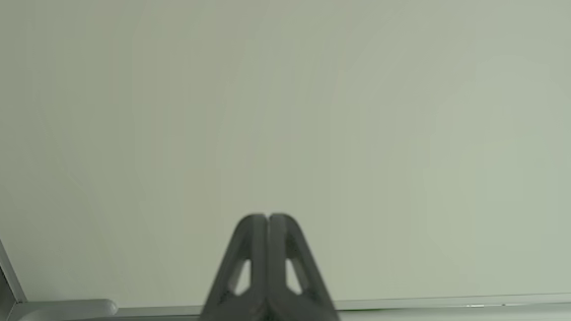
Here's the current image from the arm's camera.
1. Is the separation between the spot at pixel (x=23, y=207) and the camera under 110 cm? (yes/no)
Yes
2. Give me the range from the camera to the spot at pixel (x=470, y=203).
79.5 cm
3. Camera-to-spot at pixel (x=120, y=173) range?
75.4 cm
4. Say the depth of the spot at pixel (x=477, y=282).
88.2 cm
